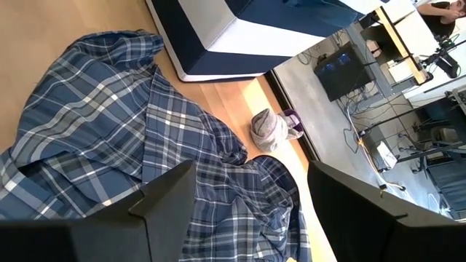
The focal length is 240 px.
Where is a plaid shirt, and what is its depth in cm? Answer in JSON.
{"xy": [109, 131], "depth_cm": 22.5}
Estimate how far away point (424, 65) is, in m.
2.448
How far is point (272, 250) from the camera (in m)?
0.288
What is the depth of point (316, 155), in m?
0.506
